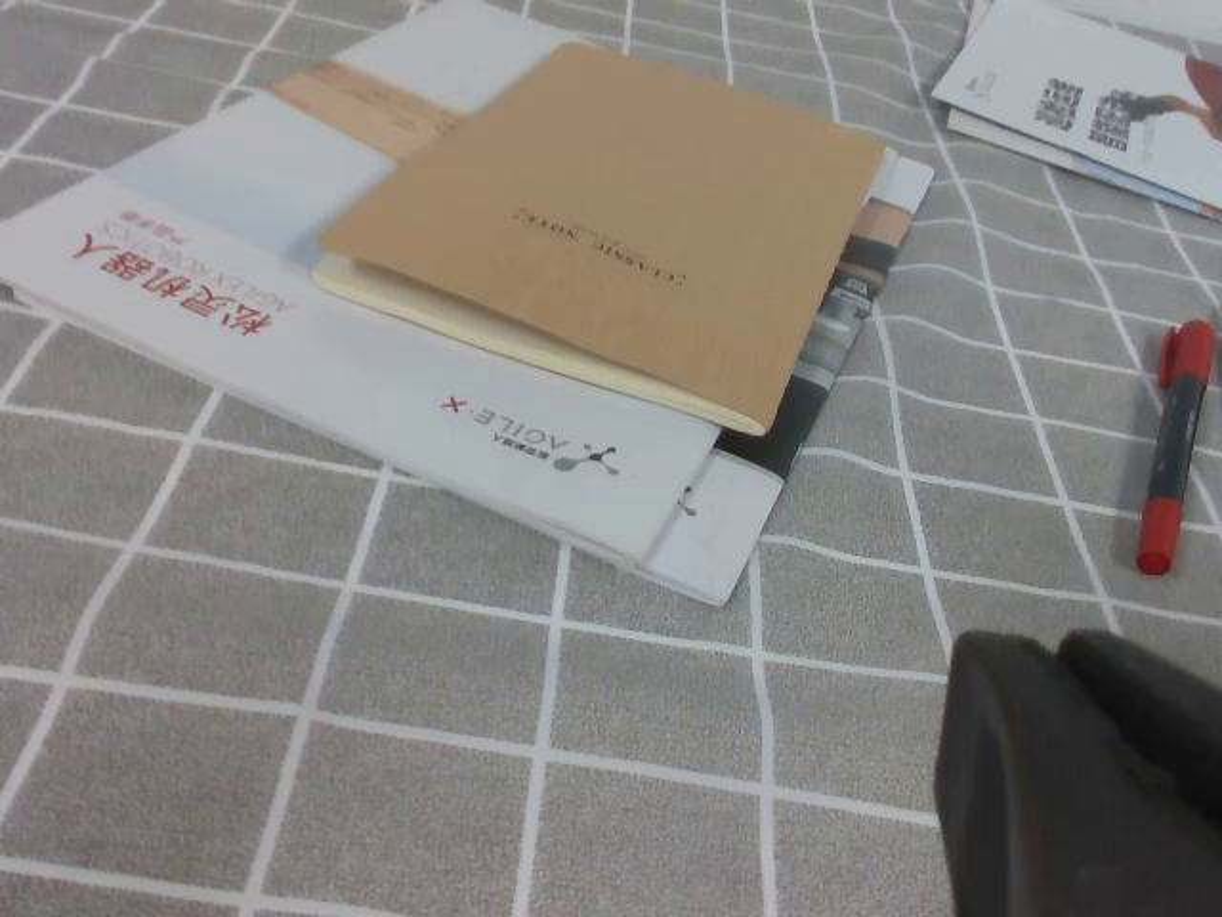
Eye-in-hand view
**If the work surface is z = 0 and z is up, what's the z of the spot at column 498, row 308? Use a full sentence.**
Measured up from the work surface, the spot at column 498, row 308 is at 1.7 cm.

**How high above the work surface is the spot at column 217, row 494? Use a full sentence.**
Measured up from the work surface, the spot at column 217, row 494 is at 0.0 cm.

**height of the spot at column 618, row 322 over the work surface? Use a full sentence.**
Measured up from the work surface, the spot at column 618, row 322 is at 1.5 cm.

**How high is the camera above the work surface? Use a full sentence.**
The lens's height over the work surface is 20.5 cm.

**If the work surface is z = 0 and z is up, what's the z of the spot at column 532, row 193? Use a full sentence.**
Measured up from the work surface, the spot at column 532, row 193 is at 1.6 cm.

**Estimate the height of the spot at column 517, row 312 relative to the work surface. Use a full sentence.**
Measured up from the work surface, the spot at column 517, row 312 is at 1.7 cm.

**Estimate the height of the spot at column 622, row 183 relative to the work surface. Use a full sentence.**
The spot at column 622, row 183 is 1.6 cm above the work surface.

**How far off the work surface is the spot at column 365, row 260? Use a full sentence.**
Measured up from the work surface, the spot at column 365, row 260 is at 1.8 cm.

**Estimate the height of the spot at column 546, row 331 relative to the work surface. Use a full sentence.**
Relative to the work surface, the height of the spot at column 546, row 331 is 1.6 cm.

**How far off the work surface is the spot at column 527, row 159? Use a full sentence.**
Measured up from the work surface, the spot at column 527, row 159 is at 1.5 cm.

